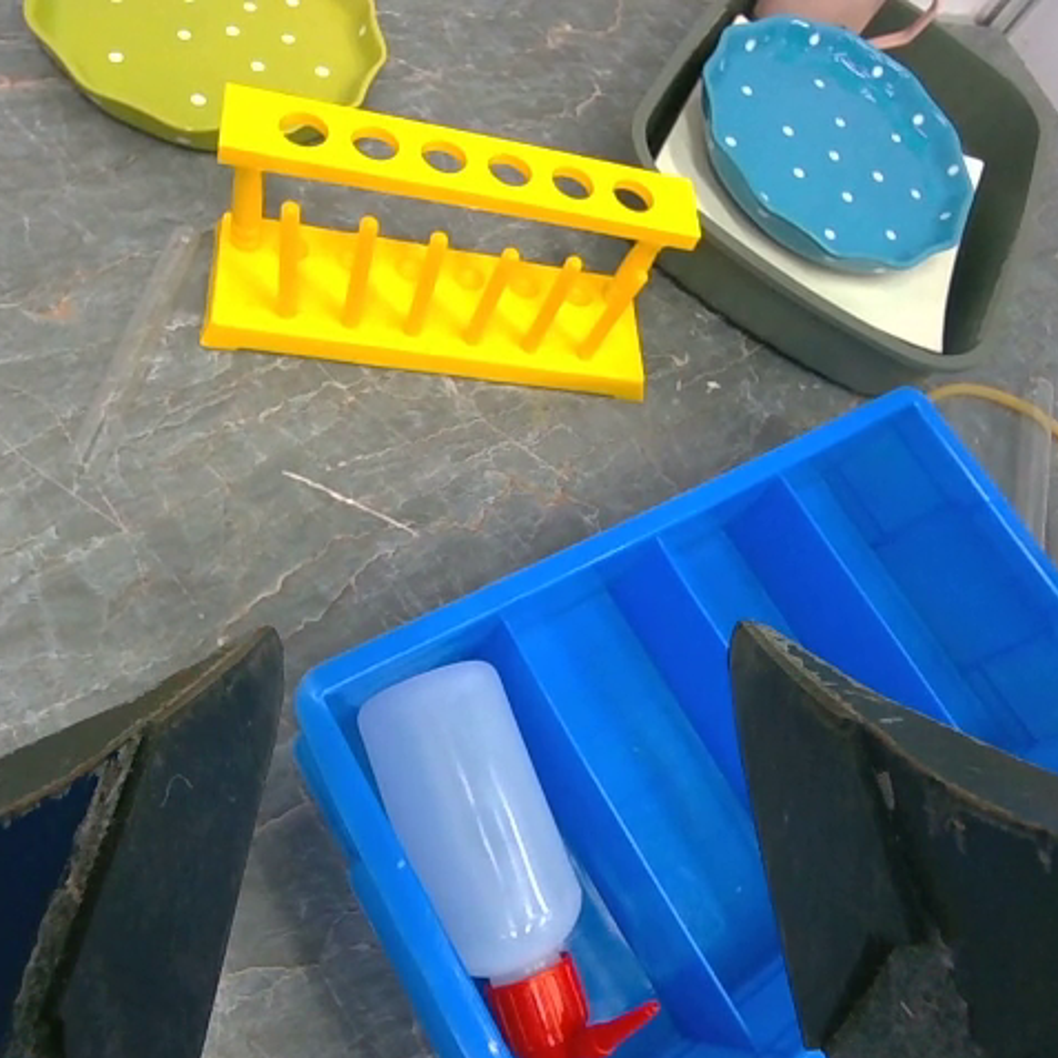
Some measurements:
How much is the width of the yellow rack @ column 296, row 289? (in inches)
about 4.5 in
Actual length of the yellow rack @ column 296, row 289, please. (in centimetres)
about 21.8 cm
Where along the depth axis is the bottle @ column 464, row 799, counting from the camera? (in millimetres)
about 314 mm
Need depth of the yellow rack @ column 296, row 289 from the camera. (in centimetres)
about 41.7 cm
